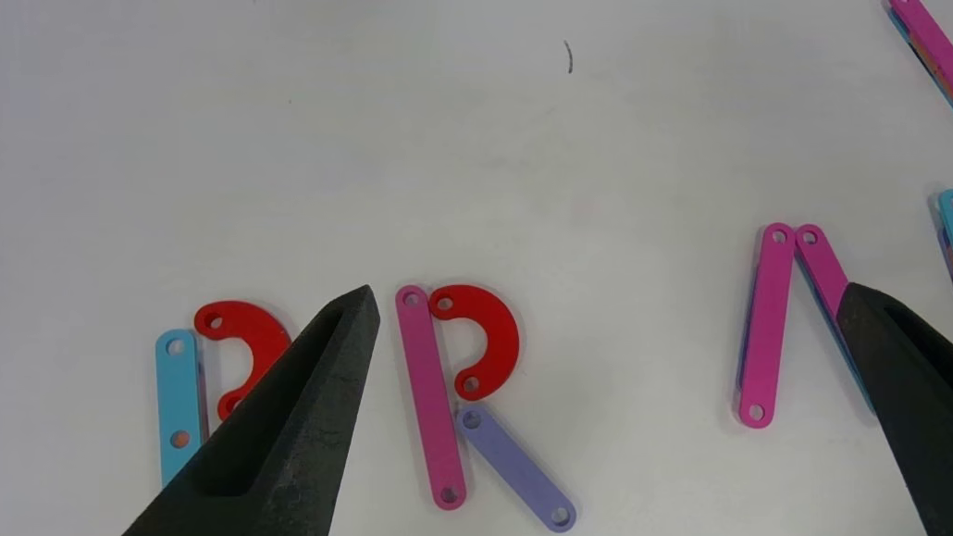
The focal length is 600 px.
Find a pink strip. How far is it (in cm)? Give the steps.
Location: (426, 378)
Opposite edges: (409, 285), (451, 508)
Size in the image = √((451 - 409)² + (508 - 285)²) = 227 px
True size ≈ 13.0 cm
Distance from the camera = focal length · true size / size in the image = 600 · 13.0 / 227 = 34.4 cm
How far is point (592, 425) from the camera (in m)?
0.345
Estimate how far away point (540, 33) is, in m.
0.429
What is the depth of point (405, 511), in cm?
32.3
